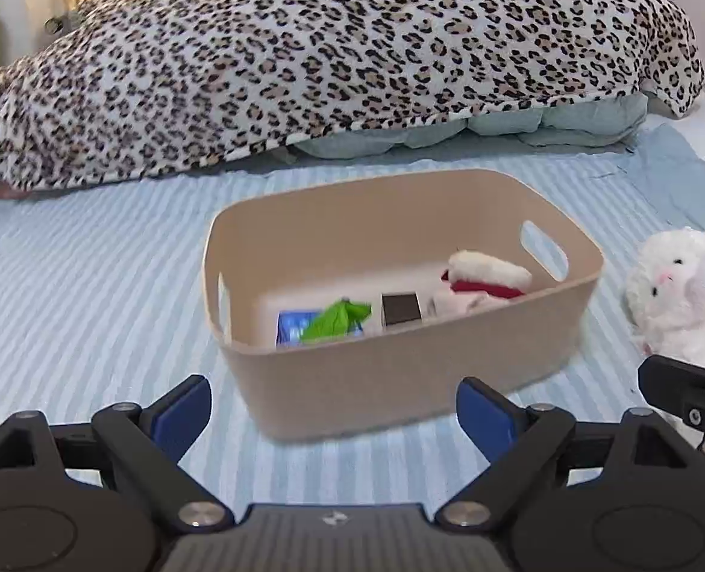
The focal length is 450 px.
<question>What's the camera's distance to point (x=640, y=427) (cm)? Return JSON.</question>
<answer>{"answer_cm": 8.1}</answer>
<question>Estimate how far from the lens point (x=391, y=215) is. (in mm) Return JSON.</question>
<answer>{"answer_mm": 440}</answer>
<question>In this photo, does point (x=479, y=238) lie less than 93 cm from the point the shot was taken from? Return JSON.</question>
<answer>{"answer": true}</answer>
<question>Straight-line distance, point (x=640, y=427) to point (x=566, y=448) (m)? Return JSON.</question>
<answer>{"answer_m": 0.019}</answer>
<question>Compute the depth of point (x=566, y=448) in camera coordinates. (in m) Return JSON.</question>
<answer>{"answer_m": 0.083}</answer>
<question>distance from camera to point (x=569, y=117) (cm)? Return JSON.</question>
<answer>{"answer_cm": 68.7}</answer>
